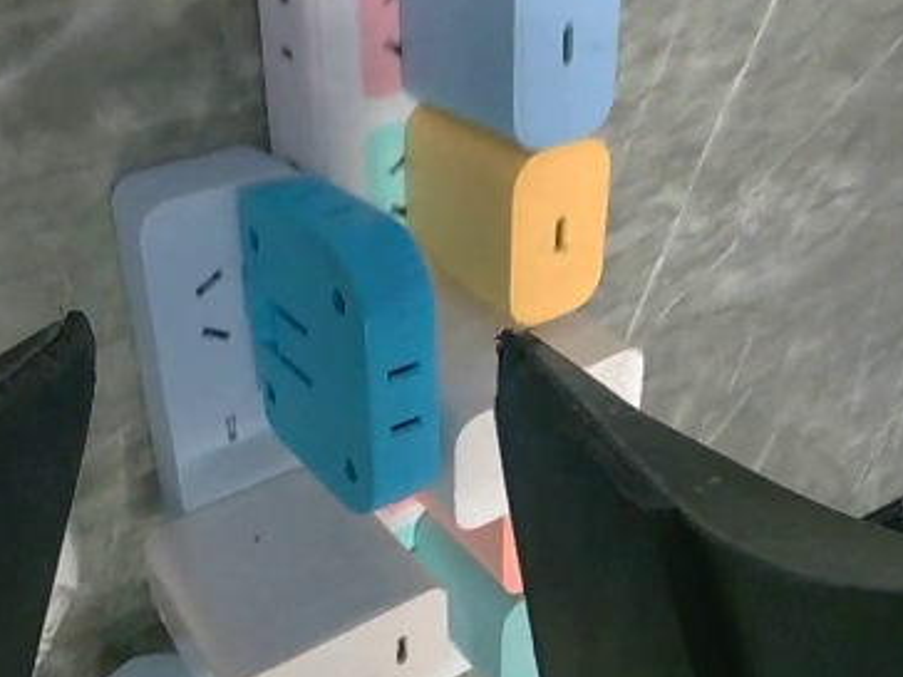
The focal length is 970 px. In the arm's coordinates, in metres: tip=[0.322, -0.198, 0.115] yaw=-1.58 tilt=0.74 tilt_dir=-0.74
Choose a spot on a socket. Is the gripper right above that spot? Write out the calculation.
Socket: at (177, 224)
Spot straight below the gripper: (87, 174)
Gap right in the picture ≈ 0.012 m
Gap up in the picture ≈ -0.006 m
Picture right, in the arm's axes = (cos(yaw), sin(yaw)) = (cos(-1.58), sin(-1.58)) = (-0.009, -1.000)
Picture up, in the arm's axes = (-sin(yaw), cos(yaw)) = (1.000, -0.009)
Move = gap right × picture right + gap up × picture up = 0.012 × (-0.009, -1.000) + (-0.006) × (1.000, -0.009) = (-0.006, -0.012) m
New position = tip + move = (0.322, -0.198) + (-0.006, -0.012) = (0.316, -0.210) m
Length of the move = √((-0.006)² + (-0.012)²) = 0.013 m
Lined up (within 0.02 m)? 0.013 < 0.02, so yes
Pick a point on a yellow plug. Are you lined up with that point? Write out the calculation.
Yellow plug: at (509, 219)
Spot straight below the gripper: (87, 174)
Gap right in the picture ≈ 0.069 m
Gap up in the picture ≈ 0.000 m
Picture right, in the arm's axes = (cos(yaw), sin(yaw)) = (cos(-1.58), sin(-1.58)) = (-0.009, -1.000)
Picture up, in the arm's axes = (-sin(yaw), cos(yaw)) = (1.000, -0.009)
Move = gap right × picture right + gap up × picture up = 0.069 × (-0.009, -1.000) + 0.000 × (1.000, -0.009) = (-0.001, -0.069) m
New position = tip + move = (0.322, -0.198) + (-0.001, -0.069) = (0.321, -0.267) m
Length of the move = √((-0.001)² + (-0.069)²) = 0.069 m
Lined up (within 0.02 m)? 0.069 ≥ 0.02, so no
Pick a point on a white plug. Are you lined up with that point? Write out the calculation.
White plug: at (303, 621)
Spot straight below the gripper: (87, 174)
Gap right in the picture ≈ 0.019 m
Gap up in the picture ≈ -0.087 m
Picture right, in the arm's axes = (cos(yaw), sin(yaw)) = (cos(-1.58), sin(-1.58)) = (-0.009, -1.000)
Picture up, in the arm's axes = (-sin(yaw), cos(yaw)) = (1.000, -0.009)
Move = gap right × picture right + gap up × picture up = 0.019 × (-0.009, -1.000) + (-0.087) × (1.000, -0.009) = (-0.087, -0.018) m
New position = tip + move = (0.322, -0.198) + (-0.087, -0.018) = (0.235, -0.216) m
Length of the move = √((-0.087)² + (-0.018)²) = 0.089 m
Lined up (within 0.02 m)? 0.089 ≥ 0.02, so no
